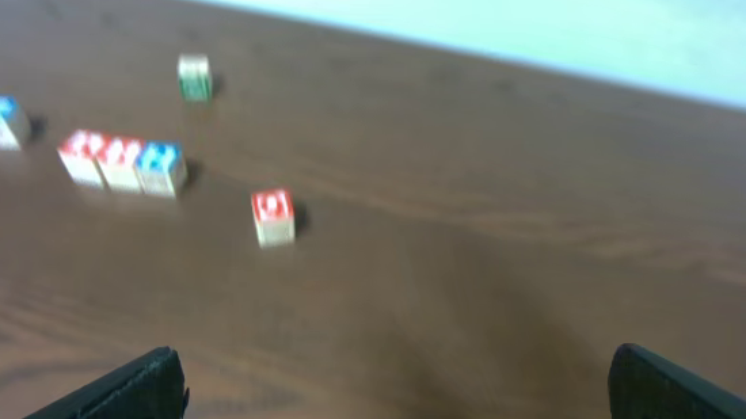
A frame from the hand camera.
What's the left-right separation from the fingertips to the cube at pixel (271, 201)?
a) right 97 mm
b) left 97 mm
b
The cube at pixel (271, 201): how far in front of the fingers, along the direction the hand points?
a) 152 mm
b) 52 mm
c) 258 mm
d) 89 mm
c
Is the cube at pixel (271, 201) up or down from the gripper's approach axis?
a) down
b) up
a
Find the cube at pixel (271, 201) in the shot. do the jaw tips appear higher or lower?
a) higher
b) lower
b
